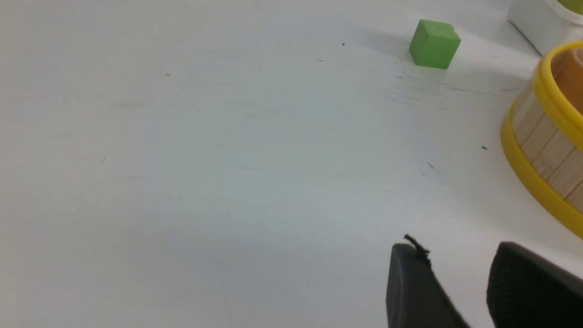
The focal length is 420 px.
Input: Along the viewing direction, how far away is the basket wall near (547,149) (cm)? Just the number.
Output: 27.9
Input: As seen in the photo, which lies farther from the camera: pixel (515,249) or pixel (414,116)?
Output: pixel (414,116)
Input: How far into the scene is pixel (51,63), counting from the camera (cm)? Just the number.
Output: 31.5
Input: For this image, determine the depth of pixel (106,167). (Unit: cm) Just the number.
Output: 25.3
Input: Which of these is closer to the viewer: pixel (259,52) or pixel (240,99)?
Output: pixel (240,99)
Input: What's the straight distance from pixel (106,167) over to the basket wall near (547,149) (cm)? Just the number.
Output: 28.3
